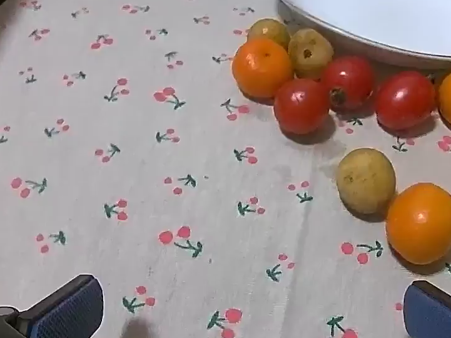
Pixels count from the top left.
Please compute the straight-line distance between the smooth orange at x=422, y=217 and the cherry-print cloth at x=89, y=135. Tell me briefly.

Close to 165 mm.

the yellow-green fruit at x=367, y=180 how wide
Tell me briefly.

27 mm or so.

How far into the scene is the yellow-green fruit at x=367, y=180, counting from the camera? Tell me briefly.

Roughly 202 mm from the viewpoint.

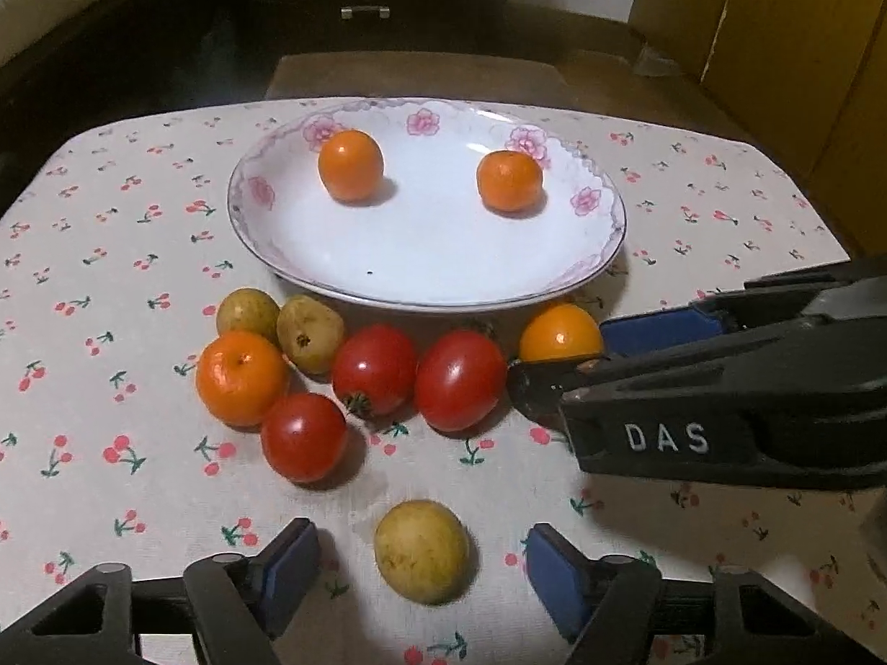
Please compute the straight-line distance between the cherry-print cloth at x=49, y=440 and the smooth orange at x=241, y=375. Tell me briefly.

Close to 88 mm.

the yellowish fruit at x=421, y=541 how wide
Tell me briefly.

27 mm or so.

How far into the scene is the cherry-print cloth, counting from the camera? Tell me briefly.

Roughly 173 mm from the viewpoint.

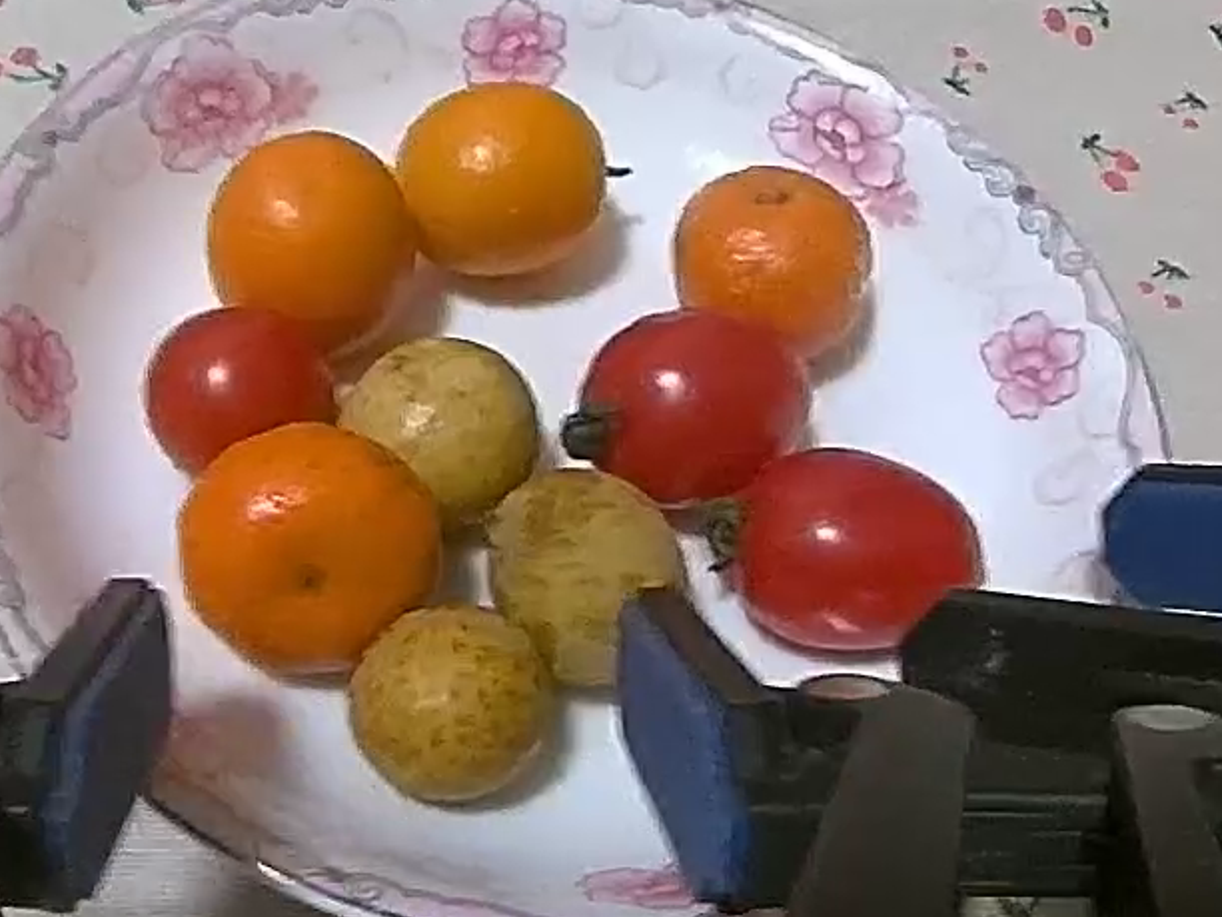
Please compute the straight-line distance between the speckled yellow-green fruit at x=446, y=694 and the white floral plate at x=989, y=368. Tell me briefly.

Close to 117 mm.

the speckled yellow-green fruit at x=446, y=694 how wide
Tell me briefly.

24 mm or so.

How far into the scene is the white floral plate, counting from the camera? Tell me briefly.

Roughly 237 mm from the viewpoint.

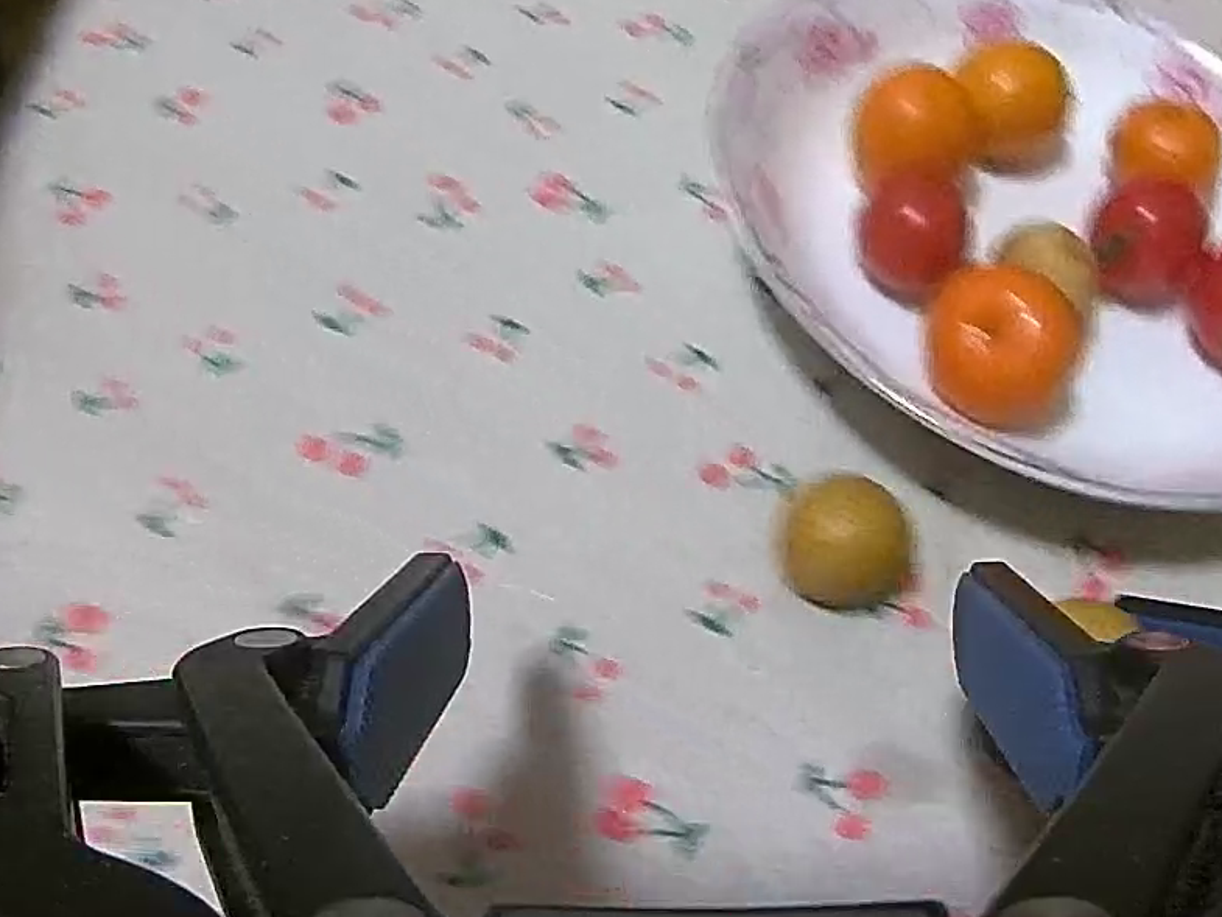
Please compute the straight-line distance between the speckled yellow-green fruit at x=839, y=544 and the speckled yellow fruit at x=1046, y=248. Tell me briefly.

Close to 86 mm.

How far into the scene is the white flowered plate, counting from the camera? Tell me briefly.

Roughly 256 mm from the viewpoint.

